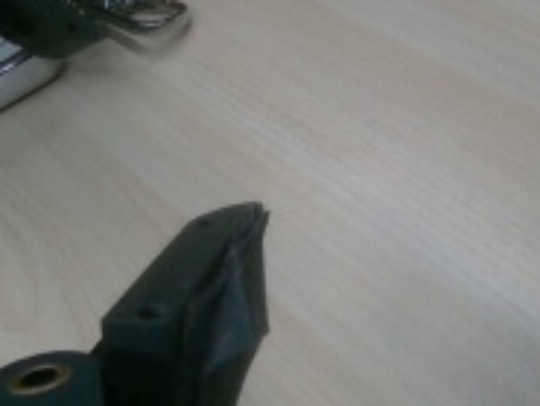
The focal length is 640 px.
Q: Guess how far the point at (386, 375) is from the lens. Measure in inches. Digits only.
A: 5.4
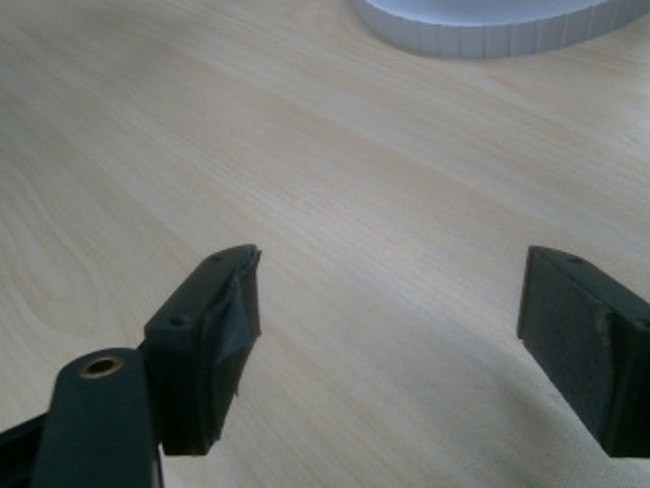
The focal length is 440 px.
Q: Guess how far the point at (307, 66) is from the lens. Measure in inches. Digits only.
A: 8.8
